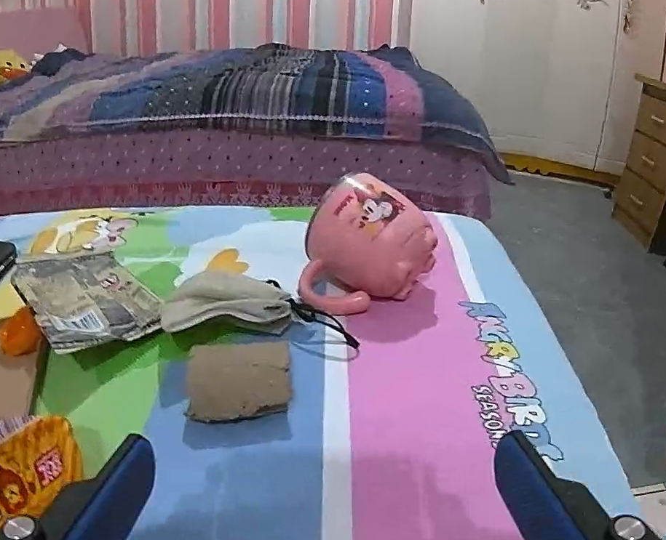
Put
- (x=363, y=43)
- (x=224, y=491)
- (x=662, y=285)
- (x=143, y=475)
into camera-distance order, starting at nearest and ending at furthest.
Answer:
(x=143, y=475)
(x=224, y=491)
(x=662, y=285)
(x=363, y=43)

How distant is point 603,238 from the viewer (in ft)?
5.470

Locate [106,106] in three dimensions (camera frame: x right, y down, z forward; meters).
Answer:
(-0.589, -0.444, 1.021)

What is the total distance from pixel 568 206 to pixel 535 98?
67.6 cm

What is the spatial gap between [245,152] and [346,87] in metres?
0.288

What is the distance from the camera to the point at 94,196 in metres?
1.081

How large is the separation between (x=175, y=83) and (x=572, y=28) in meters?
2.101

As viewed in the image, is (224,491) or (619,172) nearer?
(224,491)

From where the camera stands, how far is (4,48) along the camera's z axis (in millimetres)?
1761

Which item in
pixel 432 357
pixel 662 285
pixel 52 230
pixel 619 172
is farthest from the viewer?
pixel 619 172

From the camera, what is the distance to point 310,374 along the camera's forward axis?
25.1 cm

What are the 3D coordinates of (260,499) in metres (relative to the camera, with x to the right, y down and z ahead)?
(-0.032, 0.102, 0.180)

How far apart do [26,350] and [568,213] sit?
210.3 centimetres

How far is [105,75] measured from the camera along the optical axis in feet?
4.978

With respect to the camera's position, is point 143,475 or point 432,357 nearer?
point 143,475

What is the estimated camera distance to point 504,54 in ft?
6.765

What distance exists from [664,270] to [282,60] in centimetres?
169.4

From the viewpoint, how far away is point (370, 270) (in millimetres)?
293

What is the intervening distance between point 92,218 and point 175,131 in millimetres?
685

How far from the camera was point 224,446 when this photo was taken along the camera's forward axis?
8.03 inches

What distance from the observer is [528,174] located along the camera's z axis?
91.12 inches

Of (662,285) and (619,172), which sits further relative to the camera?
(619,172)

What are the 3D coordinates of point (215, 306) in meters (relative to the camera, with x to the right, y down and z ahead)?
(-0.067, 0.020, 0.252)
